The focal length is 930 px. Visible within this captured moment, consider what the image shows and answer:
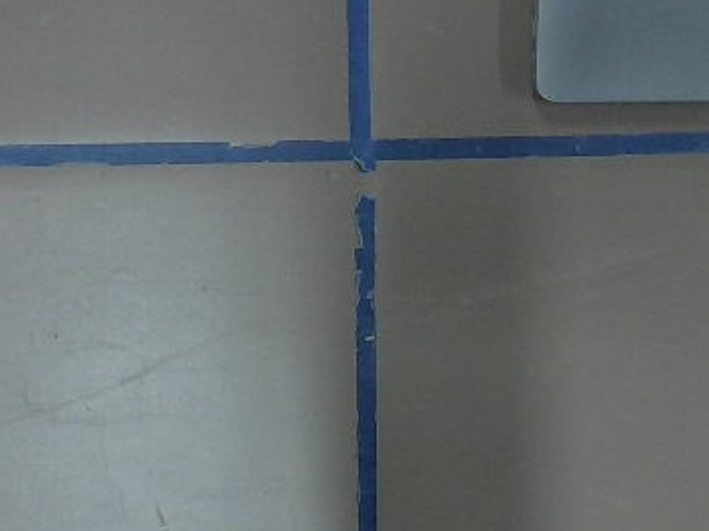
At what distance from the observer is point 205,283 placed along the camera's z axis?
0.452 metres

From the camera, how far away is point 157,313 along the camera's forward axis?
45.2 centimetres

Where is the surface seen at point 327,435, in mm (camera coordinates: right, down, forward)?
(-14, 86, 464)

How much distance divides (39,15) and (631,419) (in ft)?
1.145

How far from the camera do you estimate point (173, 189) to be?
44.6cm

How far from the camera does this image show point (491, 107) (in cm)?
45.2

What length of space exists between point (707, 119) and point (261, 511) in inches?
11.53

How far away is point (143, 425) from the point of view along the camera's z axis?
0.457 metres

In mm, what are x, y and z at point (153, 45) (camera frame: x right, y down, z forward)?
(-94, -102, 439)

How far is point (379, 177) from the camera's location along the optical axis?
1.482 ft

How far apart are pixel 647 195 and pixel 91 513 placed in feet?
1.050

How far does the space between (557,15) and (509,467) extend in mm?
222

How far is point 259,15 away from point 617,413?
0.264 metres

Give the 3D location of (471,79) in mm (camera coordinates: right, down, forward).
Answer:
(55, -88, 450)

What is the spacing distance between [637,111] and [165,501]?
302 millimetres

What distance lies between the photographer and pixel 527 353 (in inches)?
18.35

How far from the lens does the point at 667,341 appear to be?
470 mm

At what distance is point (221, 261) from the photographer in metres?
0.451
